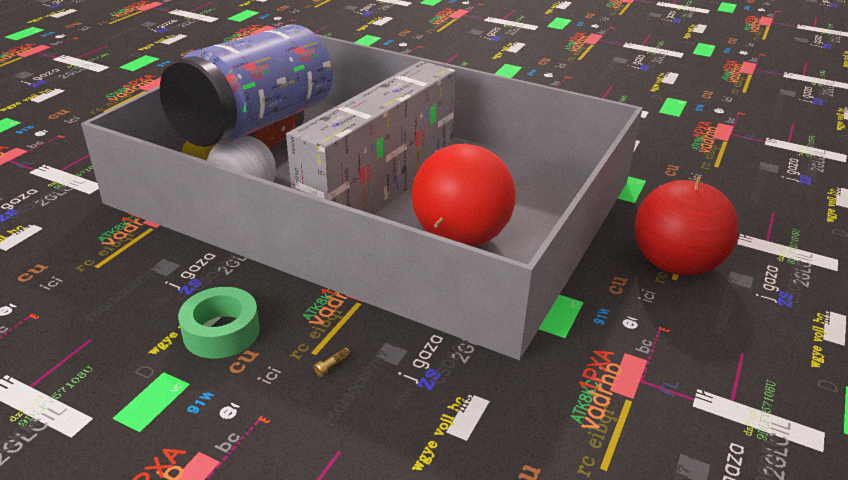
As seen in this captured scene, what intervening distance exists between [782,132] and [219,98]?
22.29 inches

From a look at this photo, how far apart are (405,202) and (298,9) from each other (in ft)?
1.737

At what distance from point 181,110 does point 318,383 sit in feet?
0.806

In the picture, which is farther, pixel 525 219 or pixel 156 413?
pixel 525 219

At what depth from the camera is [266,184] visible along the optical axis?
1.690ft

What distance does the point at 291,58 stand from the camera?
1.978 ft

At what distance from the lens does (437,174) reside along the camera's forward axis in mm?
538

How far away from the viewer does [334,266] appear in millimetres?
525

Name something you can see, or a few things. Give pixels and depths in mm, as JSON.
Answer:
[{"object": "jar", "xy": [245, 84], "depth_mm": 557}, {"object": "box", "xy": [375, 139], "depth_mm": 578}]

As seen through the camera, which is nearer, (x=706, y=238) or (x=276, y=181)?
(x=706, y=238)

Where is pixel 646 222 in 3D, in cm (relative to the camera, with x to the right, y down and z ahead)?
(16.3, -1.3, 54.2)

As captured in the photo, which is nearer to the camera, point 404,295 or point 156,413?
point 156,413

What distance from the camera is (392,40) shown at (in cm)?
95.2

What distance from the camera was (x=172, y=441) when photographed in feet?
1.395

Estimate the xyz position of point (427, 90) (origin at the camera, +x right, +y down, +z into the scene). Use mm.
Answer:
(3, -125, 618)

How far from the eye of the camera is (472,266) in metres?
0.462

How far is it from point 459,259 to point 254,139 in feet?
0.775

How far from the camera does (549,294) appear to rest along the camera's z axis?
1.670ft
